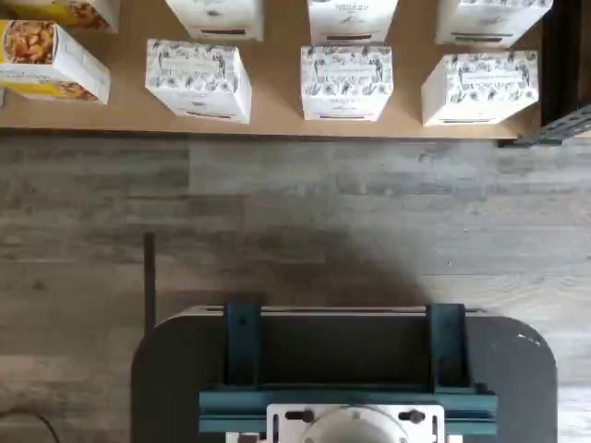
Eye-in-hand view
Q1. Is pixel column 163, row 174 or is the white boxes at column 346, row 81 the farther one from the camera? It may not be in the frame, in which case answer 'missing'.
A1. Pixel column 163, row 174

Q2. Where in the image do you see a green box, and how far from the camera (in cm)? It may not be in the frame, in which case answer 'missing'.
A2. missing

